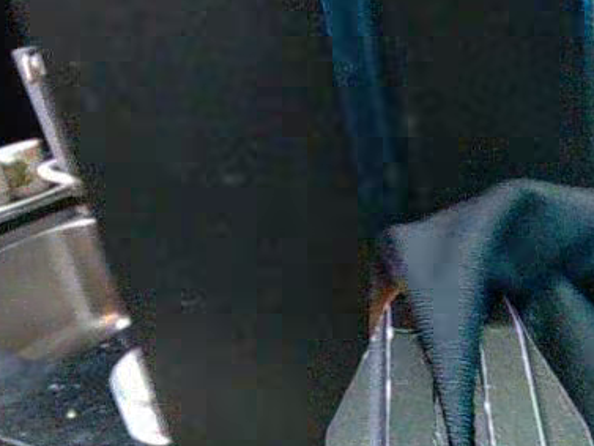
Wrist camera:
Question: Range to the spot at (394,367)? [centimeters] Leave out the unit.
Answer: 8.1

Question: The spot at (418,245) is how far from the camera? [centimeters] Leave out the unit.
Answer: 10.0

Question: Please verify whether the lens is less than 20cm from the spot at (580,419). Reply YES or NO.
Answer: YES

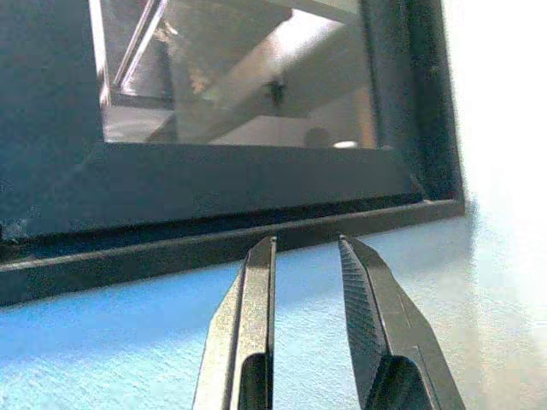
Question: Range to the spot at (308,338)? [centimeters] Leave out the unit.
Answer: 33.3

Question: The spot at (99,278) is how far from the camera? [centimeters] Leave out the unit.
Answer: 24.0

Question: Please verify whether the lens is less than 30cm from the spot at (472,14). Reply YES or NO.
Answer: NO

